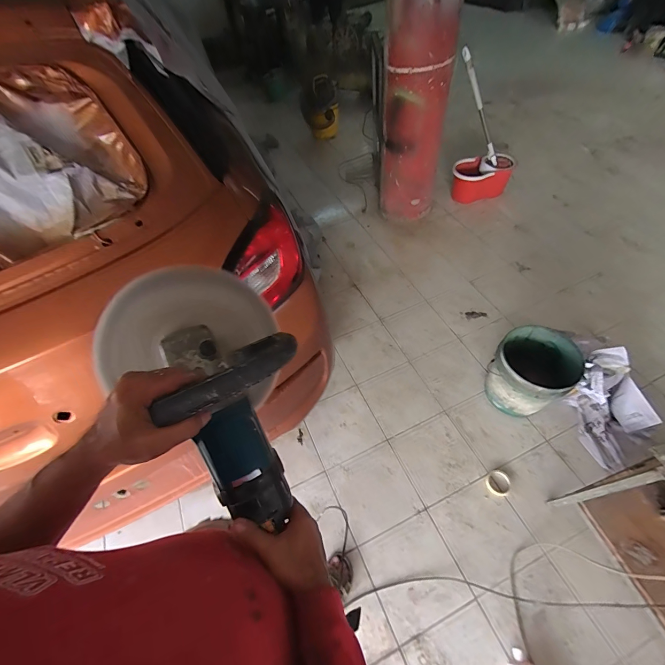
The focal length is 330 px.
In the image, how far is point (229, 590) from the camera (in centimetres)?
31.3

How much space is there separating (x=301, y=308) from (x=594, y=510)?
1.312 metres

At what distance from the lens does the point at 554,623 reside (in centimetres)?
110.4

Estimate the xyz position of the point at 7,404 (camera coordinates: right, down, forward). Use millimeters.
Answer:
(-629, 140, 643)

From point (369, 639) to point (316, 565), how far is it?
1.046 meters

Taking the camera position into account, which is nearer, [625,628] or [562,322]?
[625,628]

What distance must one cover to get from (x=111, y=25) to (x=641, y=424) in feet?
7.082

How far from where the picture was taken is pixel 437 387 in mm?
1639

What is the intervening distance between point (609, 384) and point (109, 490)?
1.943 metres

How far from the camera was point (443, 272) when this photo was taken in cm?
212.8

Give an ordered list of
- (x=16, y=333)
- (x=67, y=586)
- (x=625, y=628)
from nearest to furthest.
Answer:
1. (x=67, y=586)
2. (x=16, y=333)
3. (x=625, y=628)

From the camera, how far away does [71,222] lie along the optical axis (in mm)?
669

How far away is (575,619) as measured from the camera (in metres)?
1.107

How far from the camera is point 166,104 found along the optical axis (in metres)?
0.898

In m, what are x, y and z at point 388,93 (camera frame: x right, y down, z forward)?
(0.324, -1.372, 1.907)

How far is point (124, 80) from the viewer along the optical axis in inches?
25.67

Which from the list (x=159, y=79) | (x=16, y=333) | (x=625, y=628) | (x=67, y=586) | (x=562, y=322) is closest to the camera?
(x=67, y=586)

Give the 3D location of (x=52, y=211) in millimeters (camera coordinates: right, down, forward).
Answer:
(-548, -237, 651)

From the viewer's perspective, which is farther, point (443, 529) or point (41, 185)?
point (443, 529)

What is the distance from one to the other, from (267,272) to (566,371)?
139.5 cm

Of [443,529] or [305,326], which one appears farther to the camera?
[443,529]

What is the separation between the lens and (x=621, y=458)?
1.412m

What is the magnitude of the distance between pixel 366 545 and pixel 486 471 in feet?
1.924
